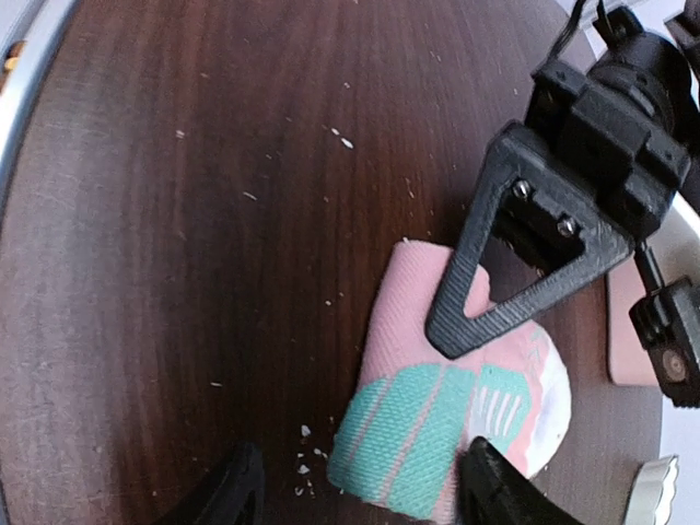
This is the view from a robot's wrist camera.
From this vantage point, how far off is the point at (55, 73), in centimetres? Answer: 8.9 centimetres
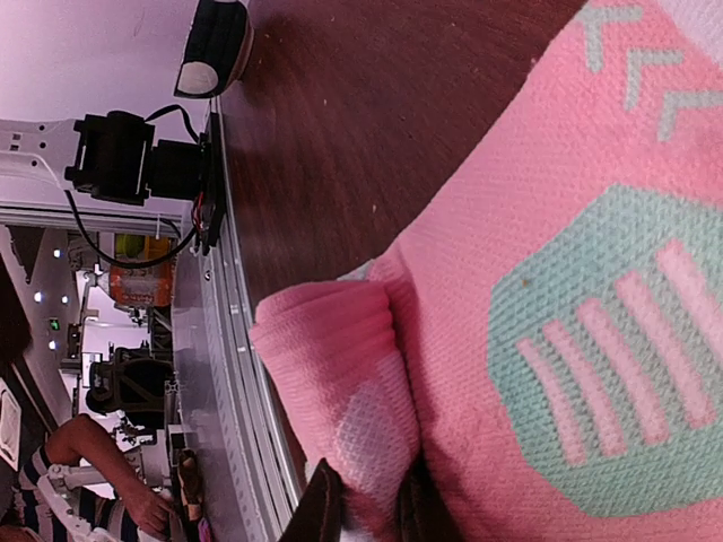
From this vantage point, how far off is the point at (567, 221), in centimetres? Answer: 5.5 centimetres
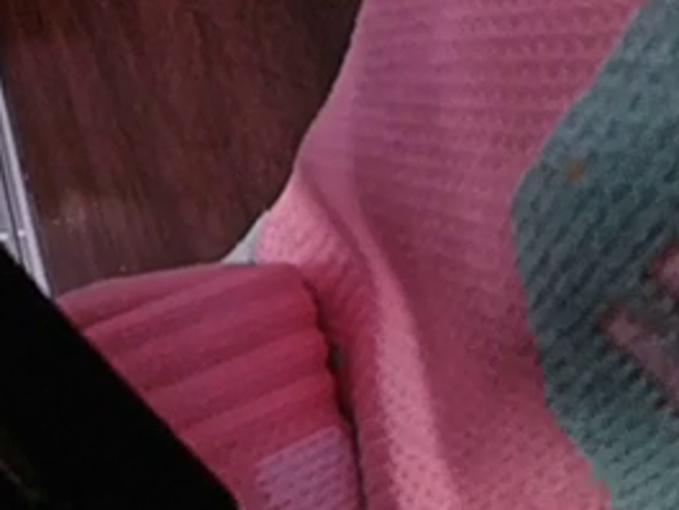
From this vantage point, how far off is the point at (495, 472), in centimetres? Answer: 7.0 centimetres
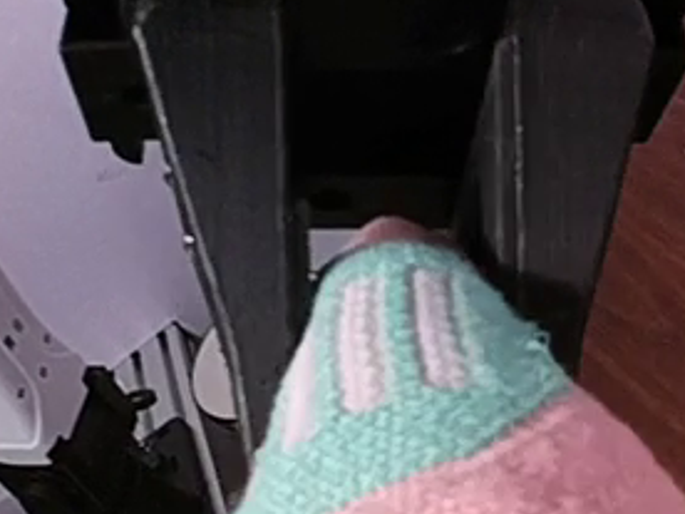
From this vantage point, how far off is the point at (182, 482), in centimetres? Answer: 54.6 centimetres
